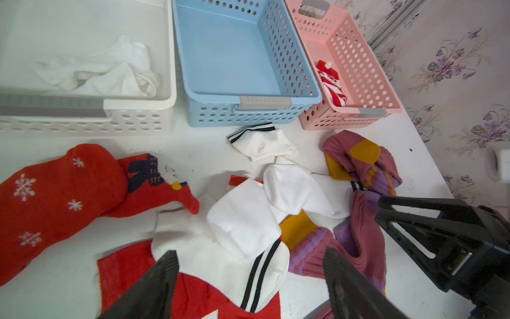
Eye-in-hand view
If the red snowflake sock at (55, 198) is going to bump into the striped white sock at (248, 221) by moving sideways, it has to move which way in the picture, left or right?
right
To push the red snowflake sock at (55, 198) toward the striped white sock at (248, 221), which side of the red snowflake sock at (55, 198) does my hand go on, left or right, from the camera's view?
left
